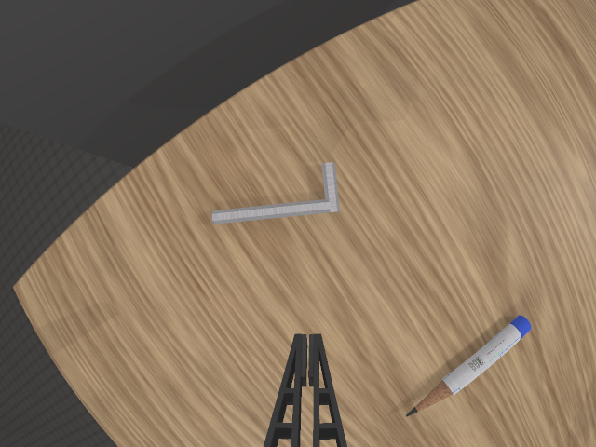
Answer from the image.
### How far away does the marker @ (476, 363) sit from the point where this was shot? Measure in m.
0.203

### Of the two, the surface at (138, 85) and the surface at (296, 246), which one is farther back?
surface at (138, 85)

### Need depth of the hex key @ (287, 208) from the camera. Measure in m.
0.209

